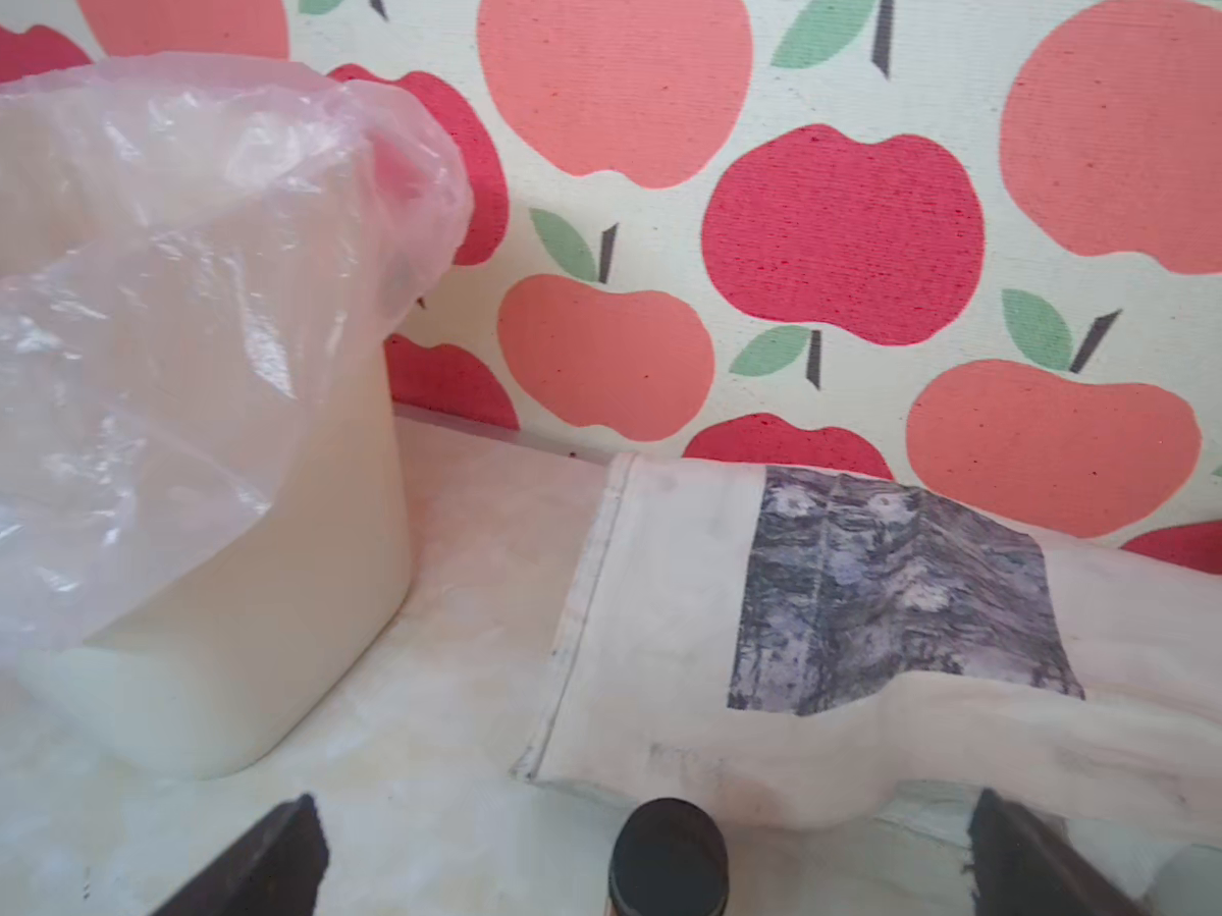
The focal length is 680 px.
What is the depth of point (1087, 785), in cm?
24.9
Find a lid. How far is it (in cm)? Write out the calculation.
Pixel: (668, 861)
Edges: (608, 874), (728, 874)
Size in the image = 728 - 608 = 120 px
Physical size ≈ 4.2 cm
Distance from the camera = focal length × physical size / size in the image = 680 × 4.2 / 120 = 23.8 cm
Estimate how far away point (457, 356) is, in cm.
61.6
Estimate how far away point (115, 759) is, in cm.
36.9
